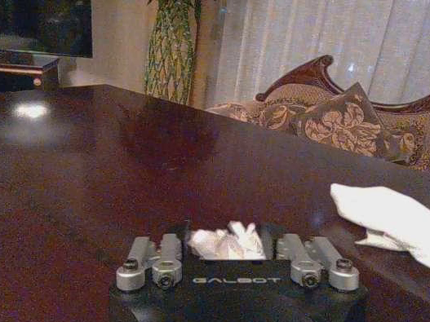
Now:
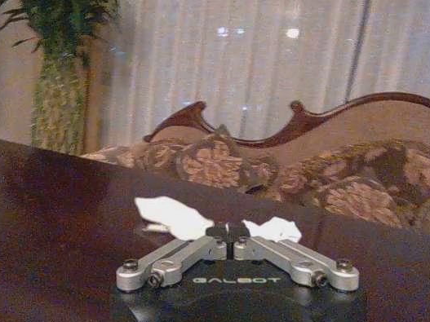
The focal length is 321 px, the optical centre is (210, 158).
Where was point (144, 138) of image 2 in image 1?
[257, 97]
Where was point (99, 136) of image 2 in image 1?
[207, 93]
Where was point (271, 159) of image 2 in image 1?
[416, 129]
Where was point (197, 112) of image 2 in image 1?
[321, 68]
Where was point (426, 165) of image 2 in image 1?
out of view
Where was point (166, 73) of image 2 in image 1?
[284, 24]
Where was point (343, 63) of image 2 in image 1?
out of view
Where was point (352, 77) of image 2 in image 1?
out of view
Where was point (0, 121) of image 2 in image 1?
[116, 74]
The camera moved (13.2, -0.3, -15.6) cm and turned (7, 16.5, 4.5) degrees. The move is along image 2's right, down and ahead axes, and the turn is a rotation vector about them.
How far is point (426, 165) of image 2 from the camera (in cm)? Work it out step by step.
Match in image 1: out of view, so can't triangulate
Estimated depth ≈ 137.5 cm
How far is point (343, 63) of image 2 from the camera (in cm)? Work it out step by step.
Match in image 1: out of view, so can't triangulate
Estimated depth ≈ 220.7 cm
